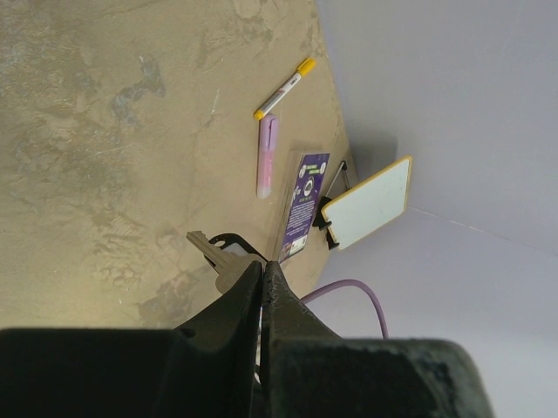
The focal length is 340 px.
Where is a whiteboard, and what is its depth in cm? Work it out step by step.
Pixel: (372, 204)
Endpoints: (328, 230), (408, 182)
Apparent size = sqrt((408 - 328)**2 + (230 - 182)**2) = 93 px
True size ~ 21.0 cm
Distance from the camera = focal length * true size / apparent size = 340 * 21.0 / 93 = 76.8 cm
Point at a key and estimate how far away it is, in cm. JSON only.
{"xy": [231, 265], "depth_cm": 15.8}
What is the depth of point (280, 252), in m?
0.57
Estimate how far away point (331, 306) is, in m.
0.94
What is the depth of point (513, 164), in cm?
58.8
